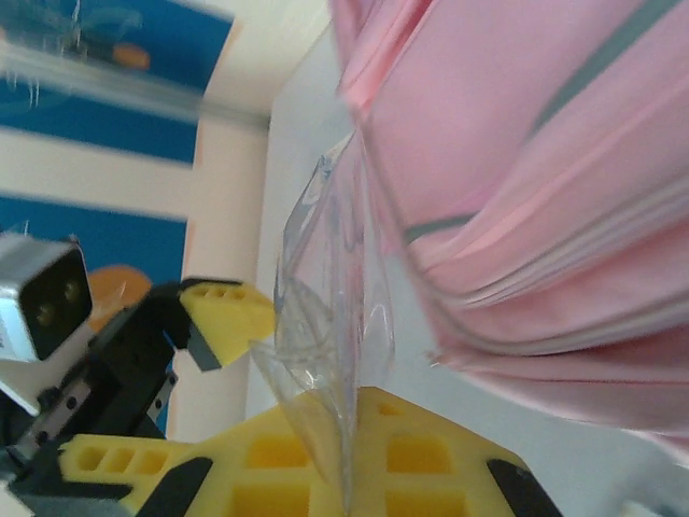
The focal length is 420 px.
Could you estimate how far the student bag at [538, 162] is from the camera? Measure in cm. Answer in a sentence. The student bag at [538, 162] sits 15.7 cm from the camera.
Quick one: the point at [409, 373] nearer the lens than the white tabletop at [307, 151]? yes
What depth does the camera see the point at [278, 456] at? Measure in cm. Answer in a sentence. The point at [278, 456] sits 7.1 cm from the camera.
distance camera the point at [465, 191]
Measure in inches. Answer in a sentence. The distance between the lens and the point at [465, 191] is 7.9 in.
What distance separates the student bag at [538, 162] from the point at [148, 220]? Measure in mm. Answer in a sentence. The vector from the student bag at [538, 162] to the point at [148, 220] has a length of 779 mm.
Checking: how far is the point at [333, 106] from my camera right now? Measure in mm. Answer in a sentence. The point at [333, 106] lies at roughly 574 mm from the camera.
